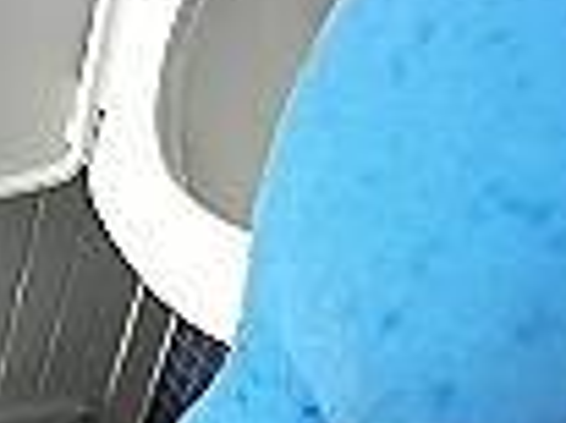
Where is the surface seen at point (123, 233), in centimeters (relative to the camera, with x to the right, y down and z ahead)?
(-14.8, 2.1, 45.6)

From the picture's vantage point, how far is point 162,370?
1070 mm

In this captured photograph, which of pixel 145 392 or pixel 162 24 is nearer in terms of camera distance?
pixel 162 24

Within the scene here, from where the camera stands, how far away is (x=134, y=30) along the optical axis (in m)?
0.451

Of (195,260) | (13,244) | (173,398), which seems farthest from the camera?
(173,398)

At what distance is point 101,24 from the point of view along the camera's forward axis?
0.454 meters

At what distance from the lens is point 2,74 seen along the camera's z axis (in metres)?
0.441

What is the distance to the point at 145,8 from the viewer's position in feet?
1.453

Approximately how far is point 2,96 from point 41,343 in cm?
63.5

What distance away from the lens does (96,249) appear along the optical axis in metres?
0.919

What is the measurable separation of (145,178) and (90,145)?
8.0cm

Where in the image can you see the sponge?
[519,216]

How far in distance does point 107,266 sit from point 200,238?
0.611m

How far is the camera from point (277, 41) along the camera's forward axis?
0.473 metres

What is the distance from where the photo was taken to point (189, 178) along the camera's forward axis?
0.484 meters

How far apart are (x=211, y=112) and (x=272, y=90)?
66mm

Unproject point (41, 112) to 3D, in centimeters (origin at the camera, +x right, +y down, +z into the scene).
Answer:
(-22.9, -9.4, 46.7)

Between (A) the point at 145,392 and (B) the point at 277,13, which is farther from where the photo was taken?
(A) the point at 145,392
